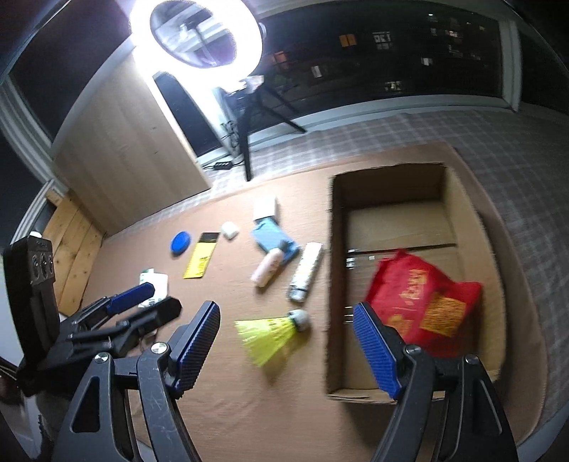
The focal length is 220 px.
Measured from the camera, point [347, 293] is 0.246 metres away.
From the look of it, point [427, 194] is 0.258 metres from the camera.
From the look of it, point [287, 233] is 0.335 metres from the camera.
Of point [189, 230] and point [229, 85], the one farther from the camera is point [189, 230].
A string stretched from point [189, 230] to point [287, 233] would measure 0.238 metres.
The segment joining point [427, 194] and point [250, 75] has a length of 0.394 metres.
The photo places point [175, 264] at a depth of 0.402 metres.
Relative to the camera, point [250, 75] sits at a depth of 0.344 metres.
